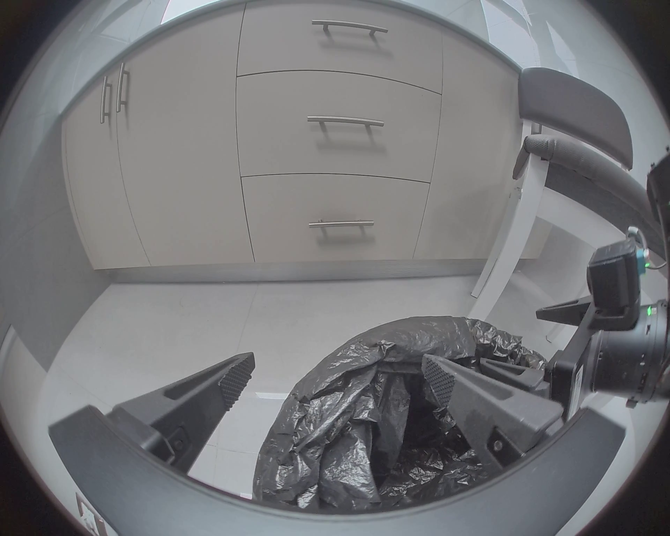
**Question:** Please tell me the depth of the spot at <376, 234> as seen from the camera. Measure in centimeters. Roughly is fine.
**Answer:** 46 cm.

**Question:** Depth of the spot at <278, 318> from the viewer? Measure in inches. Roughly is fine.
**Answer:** 18 in.

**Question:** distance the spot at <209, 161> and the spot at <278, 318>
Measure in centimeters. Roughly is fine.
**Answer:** 42 cm.

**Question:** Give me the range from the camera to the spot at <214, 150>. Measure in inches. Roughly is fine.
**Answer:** 12 in.

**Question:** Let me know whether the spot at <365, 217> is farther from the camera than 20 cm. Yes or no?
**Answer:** Yes.

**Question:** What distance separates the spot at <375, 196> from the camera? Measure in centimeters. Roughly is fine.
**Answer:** 41 cm.

